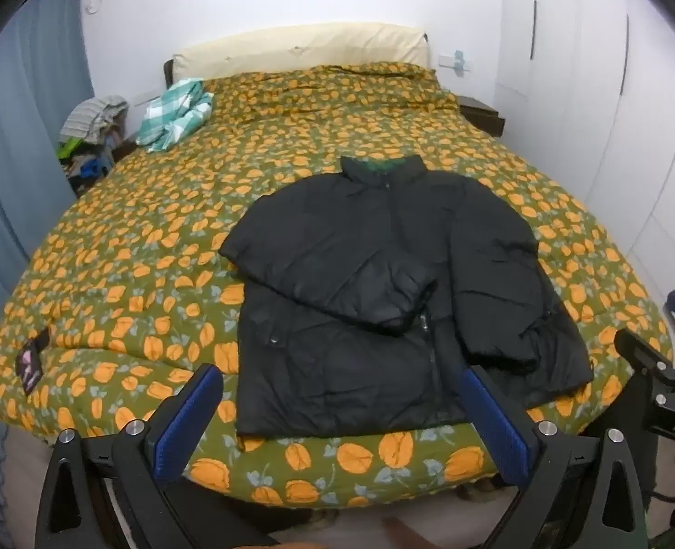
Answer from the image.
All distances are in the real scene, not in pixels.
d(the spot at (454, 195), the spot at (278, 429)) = 53 cm.
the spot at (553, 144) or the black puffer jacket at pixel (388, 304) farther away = The spot at (553, 144).
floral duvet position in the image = (136, 258)
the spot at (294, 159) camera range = 80 cm.
